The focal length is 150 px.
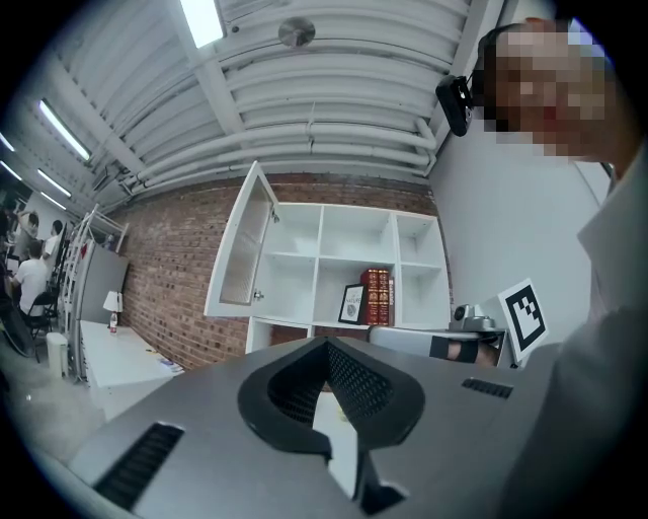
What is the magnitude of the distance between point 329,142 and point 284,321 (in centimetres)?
134.1

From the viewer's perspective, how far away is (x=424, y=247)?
880 mm

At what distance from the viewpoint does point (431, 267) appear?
71.5cm

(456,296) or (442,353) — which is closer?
(442,353)

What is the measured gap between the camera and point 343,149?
1.05 m

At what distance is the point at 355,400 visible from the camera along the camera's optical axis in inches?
2.75

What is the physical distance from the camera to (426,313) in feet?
2.53

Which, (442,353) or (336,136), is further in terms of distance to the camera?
(336,136)

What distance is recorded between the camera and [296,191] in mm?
1272

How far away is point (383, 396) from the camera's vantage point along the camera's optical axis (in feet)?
0.17

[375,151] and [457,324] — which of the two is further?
[375,151]

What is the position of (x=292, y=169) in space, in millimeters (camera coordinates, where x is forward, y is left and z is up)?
(1356, 314, 889)

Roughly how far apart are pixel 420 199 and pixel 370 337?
1529mm

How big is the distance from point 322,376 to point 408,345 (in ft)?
0.26

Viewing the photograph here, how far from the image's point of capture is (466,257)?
860 millimetres

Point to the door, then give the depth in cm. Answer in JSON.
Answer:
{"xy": [243, 248], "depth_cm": 57.4}

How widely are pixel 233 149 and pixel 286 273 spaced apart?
1.39 m

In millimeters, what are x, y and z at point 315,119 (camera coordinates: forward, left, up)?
(1112, 80, 1302)
